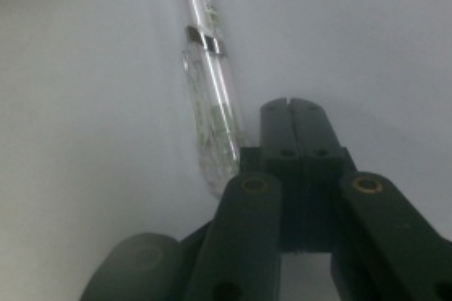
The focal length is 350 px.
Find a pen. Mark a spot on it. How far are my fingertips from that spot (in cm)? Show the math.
Where the fingertips would meet: at (284, 126), depth ≈ 11.2 cm
Pen: at (221, 135), depth ≈ 11.2 cm
Forward = object depth − fingertip depth = 11.2 − 11.2 = 0.0 cm
Right of the fingertips ≈ -2.0 cm
Down from the fingertips ≈ 0.3 cm
Straight-line distance = √(forward² + right² + down²) = √(0.0² + (-2.0)² + 0.3²) = 2.0 cm
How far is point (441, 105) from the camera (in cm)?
11.5
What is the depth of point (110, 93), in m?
0.115
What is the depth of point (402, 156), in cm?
11.1
